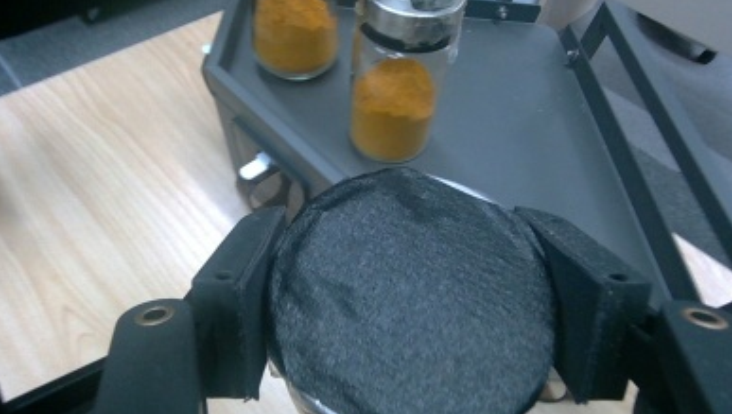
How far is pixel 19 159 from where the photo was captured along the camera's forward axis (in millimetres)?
405

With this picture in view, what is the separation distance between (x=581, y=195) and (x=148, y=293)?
346 millimetres

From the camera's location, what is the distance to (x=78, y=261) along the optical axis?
349 millimetres

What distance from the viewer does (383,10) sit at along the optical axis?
0.207 meters

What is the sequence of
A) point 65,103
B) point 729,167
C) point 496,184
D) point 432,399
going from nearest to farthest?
1. point 432,399
2. point 496,184
3. point 65,103
4. point 729,167

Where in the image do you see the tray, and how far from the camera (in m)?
(530, 114), 0.336 m

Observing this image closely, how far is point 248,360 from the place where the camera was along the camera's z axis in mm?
72

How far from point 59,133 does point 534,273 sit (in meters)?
0.505

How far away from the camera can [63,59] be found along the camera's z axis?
4.524 feet

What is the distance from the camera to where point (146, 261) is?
35.4 cm

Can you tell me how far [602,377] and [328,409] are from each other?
50 mm

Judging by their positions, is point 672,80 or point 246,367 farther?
point 672,80

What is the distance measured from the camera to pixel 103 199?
0.386 meters

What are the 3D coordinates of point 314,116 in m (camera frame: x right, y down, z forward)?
(-0.037, -0.067, 0.302)

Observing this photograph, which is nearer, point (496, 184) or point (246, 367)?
point (246, 367)

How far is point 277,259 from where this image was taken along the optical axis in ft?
0.265

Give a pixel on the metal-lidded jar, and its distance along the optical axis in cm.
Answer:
(398, 86), 23.1 cm

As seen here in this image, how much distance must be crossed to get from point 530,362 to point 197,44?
1.886 feet

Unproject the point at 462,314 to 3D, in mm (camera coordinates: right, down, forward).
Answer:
(18, 20, 76)
